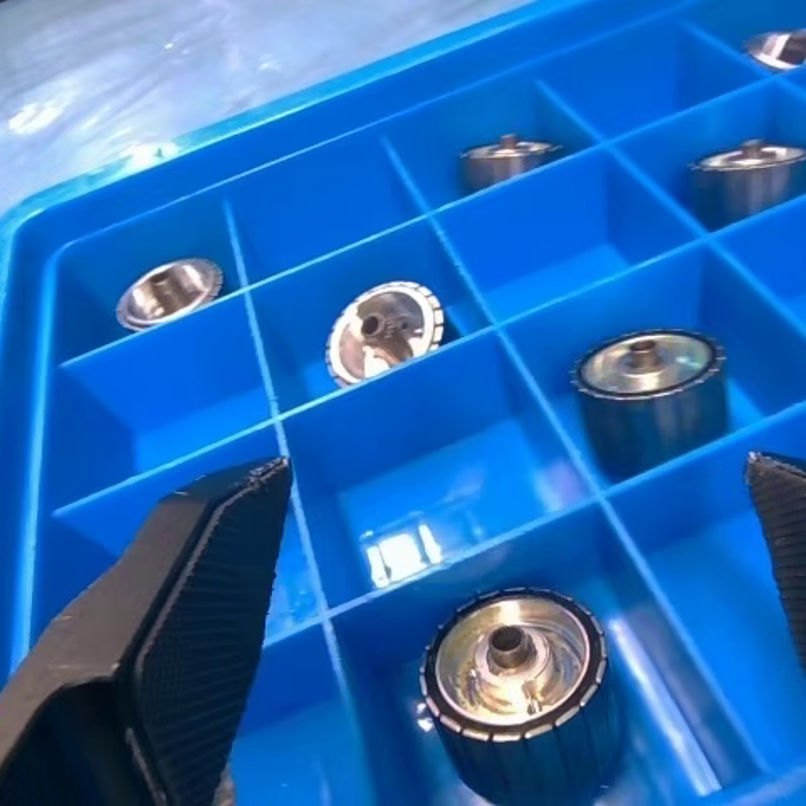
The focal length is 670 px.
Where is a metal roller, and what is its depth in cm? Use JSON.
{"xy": [514, 675], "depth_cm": 11.2}
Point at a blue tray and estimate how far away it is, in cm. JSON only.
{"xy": [447, 469], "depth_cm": 16.8}
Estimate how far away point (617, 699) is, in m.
0.117
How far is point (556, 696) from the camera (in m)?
0.108
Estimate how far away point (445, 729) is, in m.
0.110
